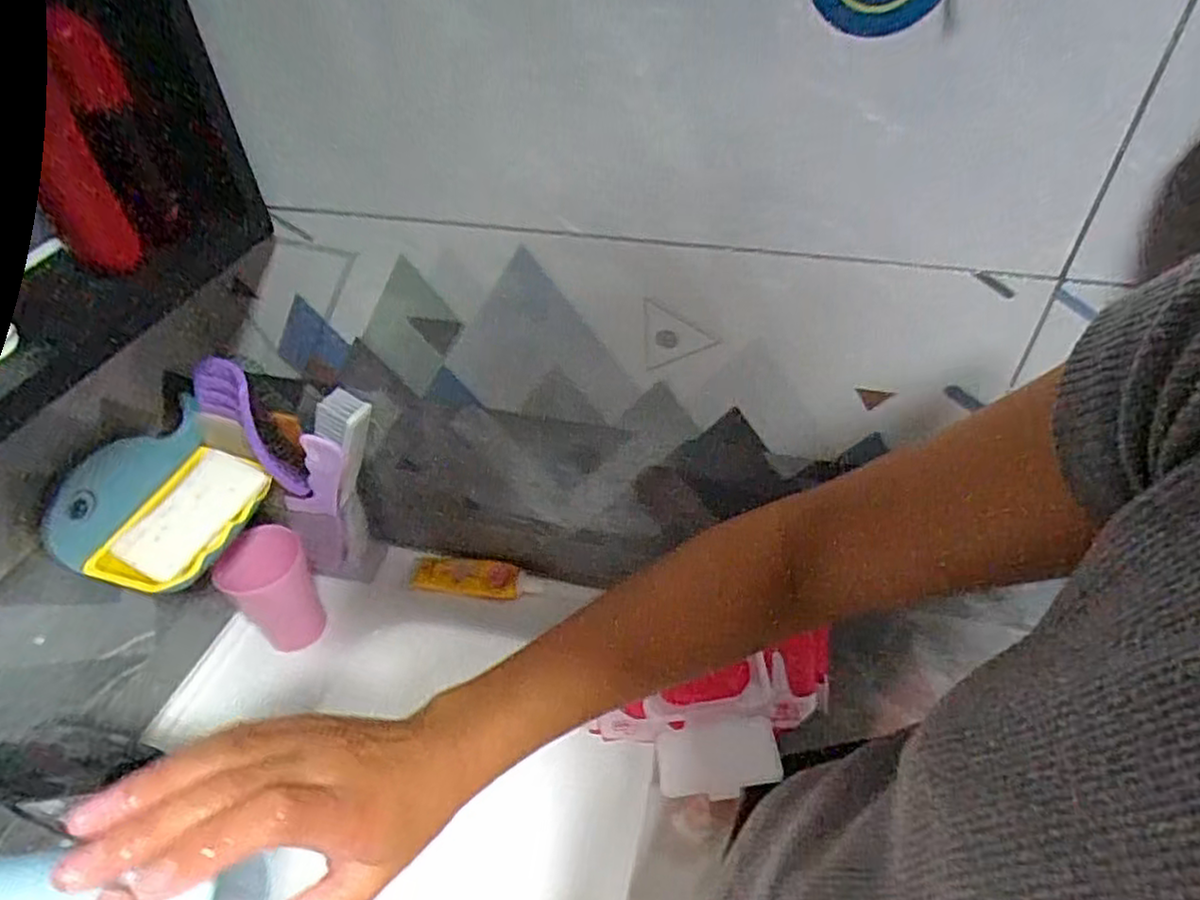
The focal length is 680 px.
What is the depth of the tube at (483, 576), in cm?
65.9
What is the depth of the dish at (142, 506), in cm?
50.6
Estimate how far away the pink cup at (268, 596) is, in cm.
60.2
